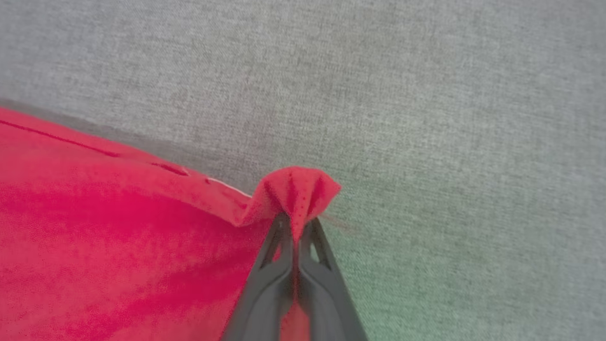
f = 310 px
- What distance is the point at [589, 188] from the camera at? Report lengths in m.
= 0.140
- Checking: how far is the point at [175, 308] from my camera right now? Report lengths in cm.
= 11.7
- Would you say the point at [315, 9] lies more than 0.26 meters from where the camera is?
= no
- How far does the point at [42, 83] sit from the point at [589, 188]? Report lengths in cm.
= 24.7
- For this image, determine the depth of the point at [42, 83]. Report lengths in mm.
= 132
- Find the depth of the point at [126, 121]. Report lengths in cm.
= 13.0
